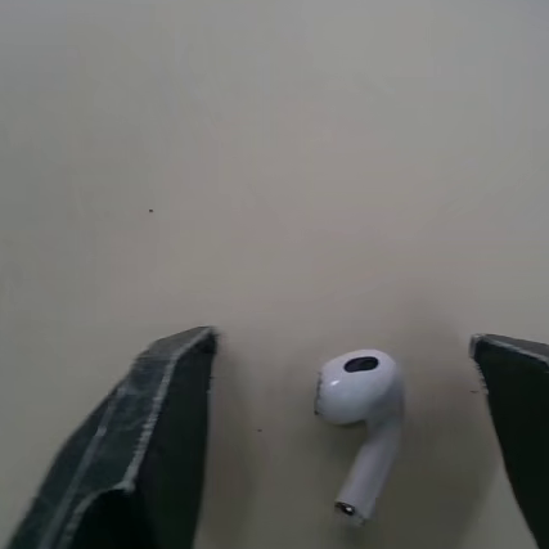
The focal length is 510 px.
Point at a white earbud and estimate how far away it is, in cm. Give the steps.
Pixel: (360, 387)
Edge pixels: (359, 351), (359, 525)
Size in pixels = 525 - 351 = 174 px
True size ≈ 3.2 cm
Distance from the camera = focal length · true size / size in pixels = 510 · 3.2 / 174 = 9.4 cm
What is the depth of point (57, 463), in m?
0.061
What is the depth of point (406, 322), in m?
0.115
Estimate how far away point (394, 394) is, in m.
0.096
